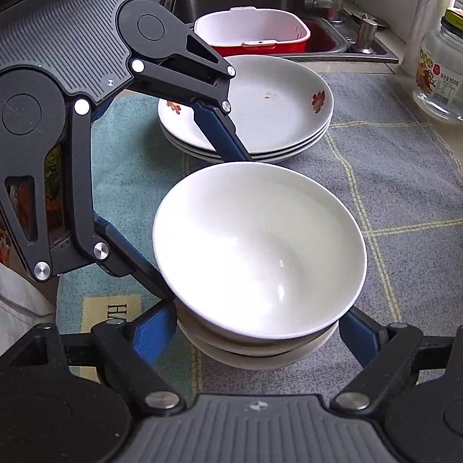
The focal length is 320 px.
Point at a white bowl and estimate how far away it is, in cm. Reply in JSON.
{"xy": [256, 246], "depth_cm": 17.3}
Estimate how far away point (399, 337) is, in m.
0.089
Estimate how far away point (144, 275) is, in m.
0.136
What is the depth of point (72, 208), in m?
0.115
